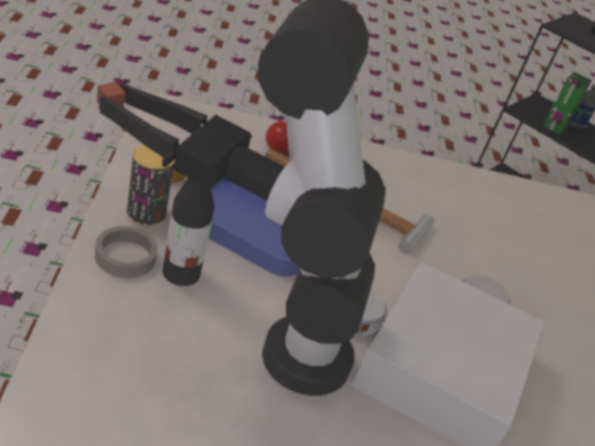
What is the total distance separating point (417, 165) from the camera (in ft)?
5.26

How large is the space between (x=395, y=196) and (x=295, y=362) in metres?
0.55

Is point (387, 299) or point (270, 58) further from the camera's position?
point (387, 299)

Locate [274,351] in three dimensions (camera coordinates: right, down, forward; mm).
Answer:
(-32, 179, 1049)

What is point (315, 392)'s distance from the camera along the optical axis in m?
1.04

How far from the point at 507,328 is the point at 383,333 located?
0.673 ft

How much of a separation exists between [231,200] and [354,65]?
599mm

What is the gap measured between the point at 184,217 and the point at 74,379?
0.27 metres

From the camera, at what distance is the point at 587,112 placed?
270.2 cm

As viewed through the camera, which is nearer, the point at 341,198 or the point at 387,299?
the point at 341,198

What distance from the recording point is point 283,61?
787 mm

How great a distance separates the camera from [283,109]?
2.683ft

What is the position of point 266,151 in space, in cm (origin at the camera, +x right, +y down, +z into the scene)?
(-5.9, -13.6, 146.7)

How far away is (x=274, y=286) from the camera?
1208 millimetres

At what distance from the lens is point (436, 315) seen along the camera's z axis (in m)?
1.12

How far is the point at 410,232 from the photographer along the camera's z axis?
1367mm
